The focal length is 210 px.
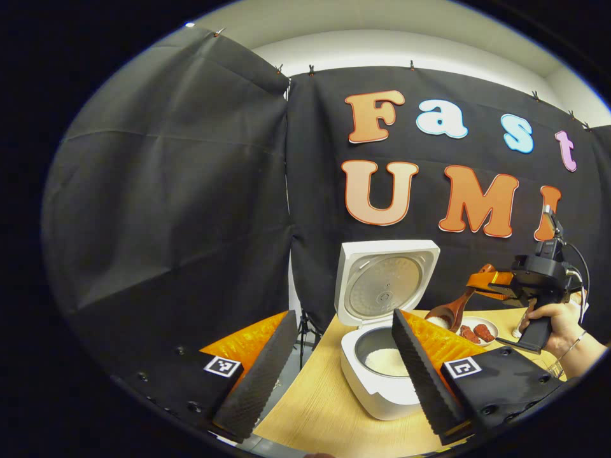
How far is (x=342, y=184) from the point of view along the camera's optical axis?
87.6cm

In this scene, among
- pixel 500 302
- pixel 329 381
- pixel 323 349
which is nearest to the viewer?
pixel 329 381

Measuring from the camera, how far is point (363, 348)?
1.321ft

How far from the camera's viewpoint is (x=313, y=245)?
1.004m

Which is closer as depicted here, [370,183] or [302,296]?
[370,183]

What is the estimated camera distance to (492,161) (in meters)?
0.539

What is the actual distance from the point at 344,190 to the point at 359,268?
595 mm

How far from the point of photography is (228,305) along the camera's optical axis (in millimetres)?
665

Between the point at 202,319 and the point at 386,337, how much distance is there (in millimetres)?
568

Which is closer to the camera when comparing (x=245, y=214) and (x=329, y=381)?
(x=329, y=381)

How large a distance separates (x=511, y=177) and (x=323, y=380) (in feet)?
3.619

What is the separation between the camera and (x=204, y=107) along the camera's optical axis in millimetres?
494

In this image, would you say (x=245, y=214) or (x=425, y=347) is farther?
(x=245, y=214)

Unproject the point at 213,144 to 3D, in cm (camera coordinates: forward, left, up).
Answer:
(57.0, 31.6, 30.6)

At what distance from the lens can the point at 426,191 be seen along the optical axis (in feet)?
2.293

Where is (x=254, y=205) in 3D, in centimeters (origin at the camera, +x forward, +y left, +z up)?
(78.6, 20.3, 10.3)

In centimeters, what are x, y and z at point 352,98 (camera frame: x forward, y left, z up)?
(76.2, -18.2, 70.8)

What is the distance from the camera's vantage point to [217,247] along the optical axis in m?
0.630

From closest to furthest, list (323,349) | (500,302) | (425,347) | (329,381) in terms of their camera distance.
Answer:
(425,347) < (329,381) < (323,349) < (500,302)

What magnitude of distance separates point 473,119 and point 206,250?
1.211 meters

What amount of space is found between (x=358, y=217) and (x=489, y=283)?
684 mm

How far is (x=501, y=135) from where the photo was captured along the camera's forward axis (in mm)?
487

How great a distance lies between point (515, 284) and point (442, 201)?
2.073 feet
